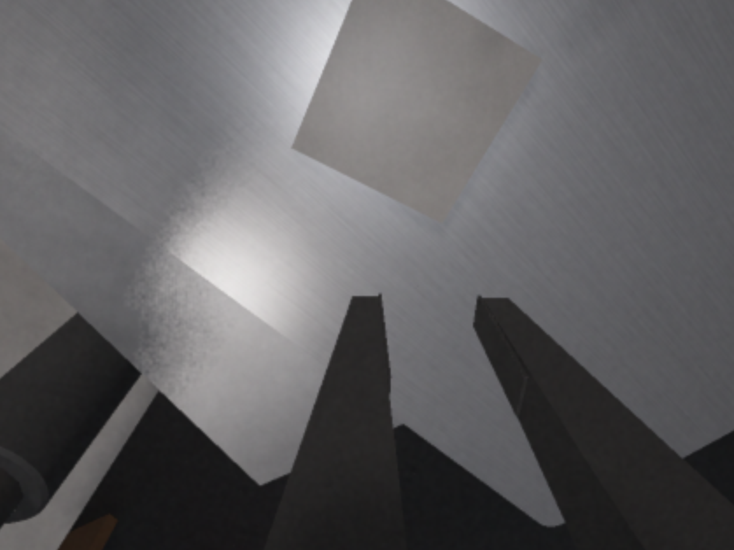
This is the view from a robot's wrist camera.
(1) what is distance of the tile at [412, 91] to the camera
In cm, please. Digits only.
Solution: 19.7
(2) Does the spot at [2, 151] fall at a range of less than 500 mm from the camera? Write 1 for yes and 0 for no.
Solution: 1
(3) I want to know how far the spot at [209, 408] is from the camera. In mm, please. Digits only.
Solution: 291
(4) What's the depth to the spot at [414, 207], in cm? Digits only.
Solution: 22.2
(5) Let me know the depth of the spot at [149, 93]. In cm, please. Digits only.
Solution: 20.2
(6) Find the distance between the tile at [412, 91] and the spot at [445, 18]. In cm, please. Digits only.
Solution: 3.2
